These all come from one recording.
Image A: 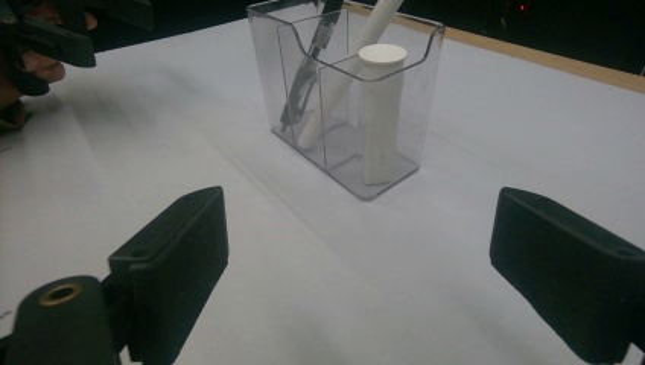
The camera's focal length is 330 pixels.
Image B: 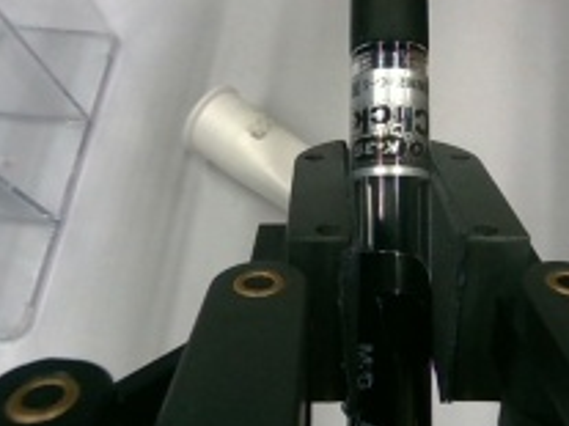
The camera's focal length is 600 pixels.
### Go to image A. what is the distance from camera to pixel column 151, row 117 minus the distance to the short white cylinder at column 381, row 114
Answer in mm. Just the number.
141

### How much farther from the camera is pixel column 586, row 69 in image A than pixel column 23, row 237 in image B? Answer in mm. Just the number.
202

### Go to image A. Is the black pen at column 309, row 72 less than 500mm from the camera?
yes

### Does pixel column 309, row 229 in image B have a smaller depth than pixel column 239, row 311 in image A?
yes

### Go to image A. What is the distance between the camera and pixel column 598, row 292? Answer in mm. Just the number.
65

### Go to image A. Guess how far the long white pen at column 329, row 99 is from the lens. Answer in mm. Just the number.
198

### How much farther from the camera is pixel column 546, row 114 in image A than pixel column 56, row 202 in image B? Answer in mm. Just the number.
75

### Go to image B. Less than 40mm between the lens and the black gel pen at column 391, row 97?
no

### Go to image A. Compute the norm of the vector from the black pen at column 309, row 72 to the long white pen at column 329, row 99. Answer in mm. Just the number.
21

